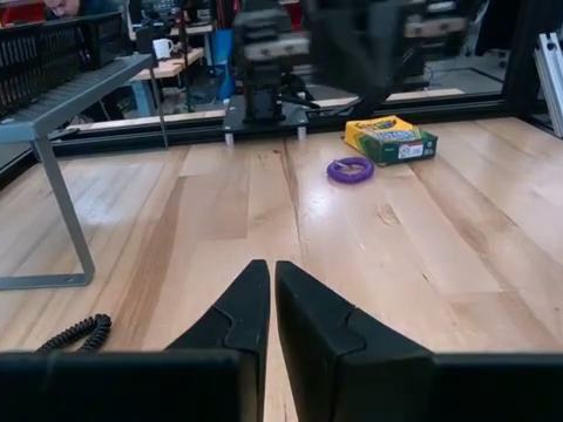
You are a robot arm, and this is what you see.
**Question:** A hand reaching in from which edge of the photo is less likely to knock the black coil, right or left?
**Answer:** Right

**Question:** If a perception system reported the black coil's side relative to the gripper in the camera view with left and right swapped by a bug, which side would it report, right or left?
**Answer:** Right

